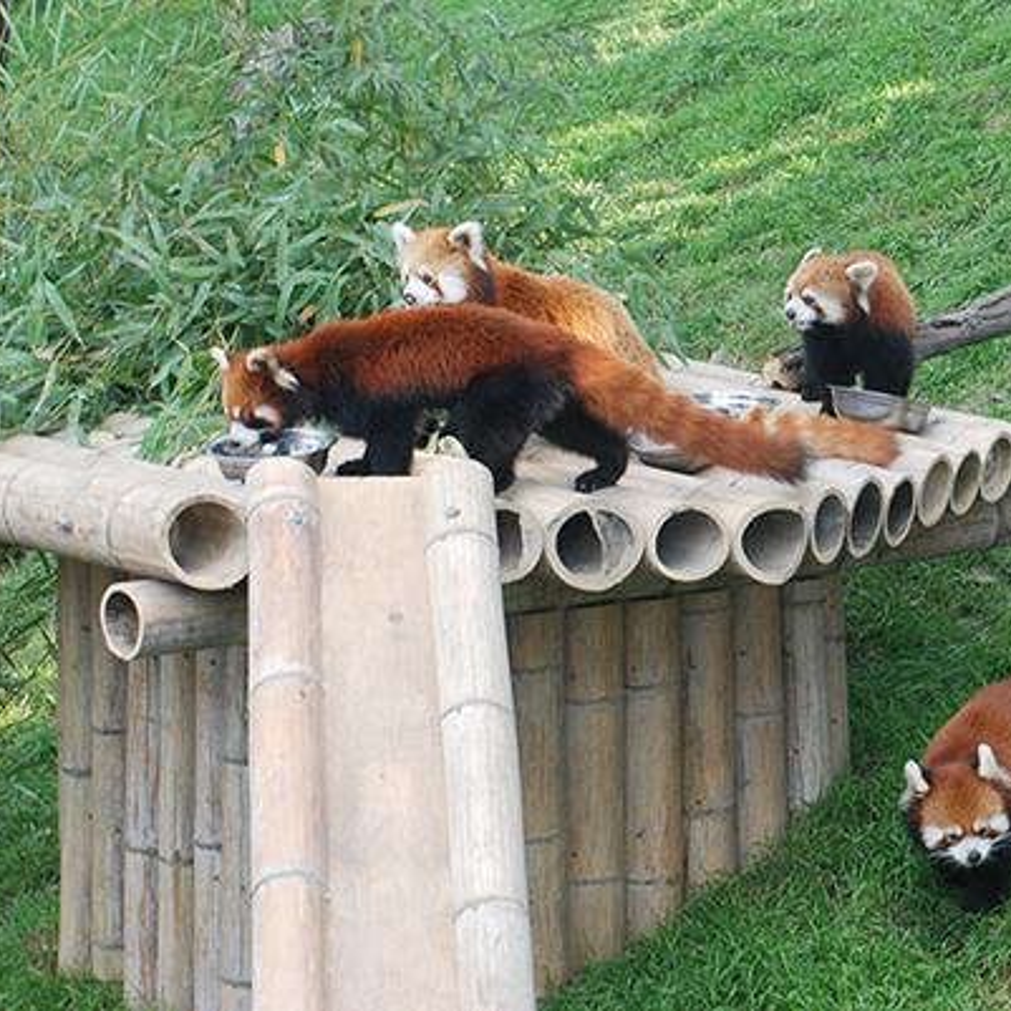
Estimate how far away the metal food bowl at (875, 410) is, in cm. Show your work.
Endpoints: (830, 396), (929, 420)
True size ≈ 23.1 cm
Size in pixels = √((929 − 830)² + (420 − 396)²) = 102 px
Focal length ≈ 2320 px
Depth = focal length × true size / size in pixels = 2320 × 23.1 / 102 = 525.4 cm
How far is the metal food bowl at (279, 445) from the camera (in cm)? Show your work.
Endpoints: (207, 452), (336, 439)
True size ≈ 24.6 cm
Size in pixels = √((336 − 207)² + (452 − 439)²) = 130 px
Depth = focal length × true size / size in pixels = 2320 × 24.6 / 130 = 439.0 cm
